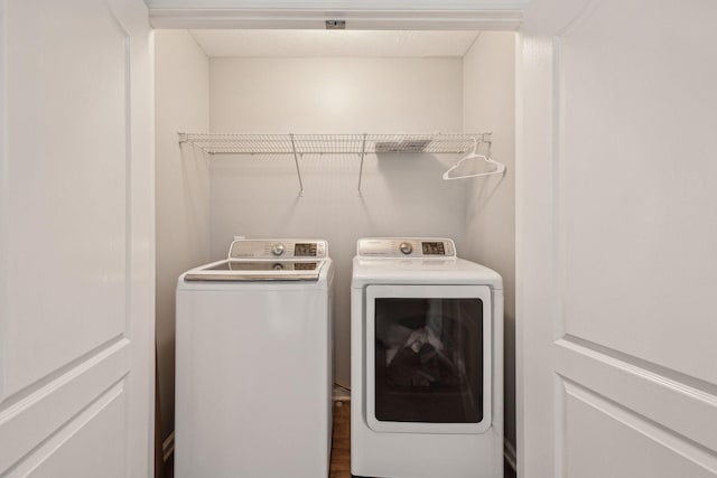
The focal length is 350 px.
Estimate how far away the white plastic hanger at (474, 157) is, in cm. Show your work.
Edge pixels: (477, 139), (442, 179)
Real span ~ 30.5 cm
Span in pixels = sqrt((477 - 442)**2 + (179 - 139)**2) = 53 px
Distance = focal length * real span / span in pixels = 350 * 30.5 / 53 = 201.4 cm
